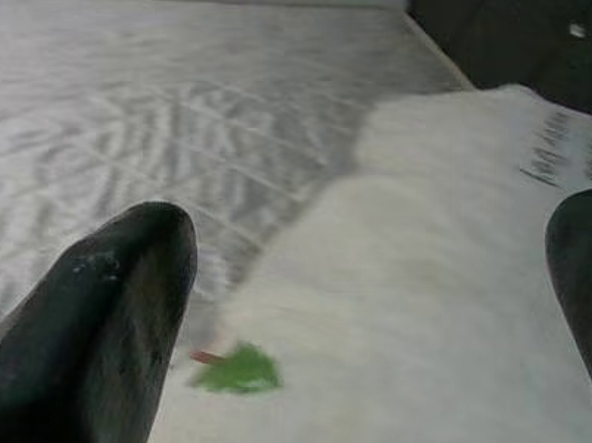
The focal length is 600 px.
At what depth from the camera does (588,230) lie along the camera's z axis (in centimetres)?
9.0

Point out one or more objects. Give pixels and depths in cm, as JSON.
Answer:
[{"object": "pillow", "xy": [448, 346], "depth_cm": 31.0}]

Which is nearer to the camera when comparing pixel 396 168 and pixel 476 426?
pixel 476 426

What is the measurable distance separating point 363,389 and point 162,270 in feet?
0.757

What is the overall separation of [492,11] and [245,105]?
0.423 metres

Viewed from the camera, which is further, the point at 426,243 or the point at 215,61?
the point at 215,61

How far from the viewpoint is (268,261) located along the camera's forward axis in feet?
1.357

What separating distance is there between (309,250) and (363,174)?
0.313 ft

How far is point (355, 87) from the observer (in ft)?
3.223

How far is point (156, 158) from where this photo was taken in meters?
0.758

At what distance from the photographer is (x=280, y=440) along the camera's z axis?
0.955ft

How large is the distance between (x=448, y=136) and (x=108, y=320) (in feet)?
1.502

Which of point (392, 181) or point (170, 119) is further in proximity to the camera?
point (170, 119)

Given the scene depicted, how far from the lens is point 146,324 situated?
0.082m

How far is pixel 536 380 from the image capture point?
294mm

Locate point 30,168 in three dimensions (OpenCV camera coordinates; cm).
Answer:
(-30.8, -6.2, 71.8)

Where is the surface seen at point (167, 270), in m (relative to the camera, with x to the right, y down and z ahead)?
(-0.019, 0.007, 0.091)

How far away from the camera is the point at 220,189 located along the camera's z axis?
710 millimetres
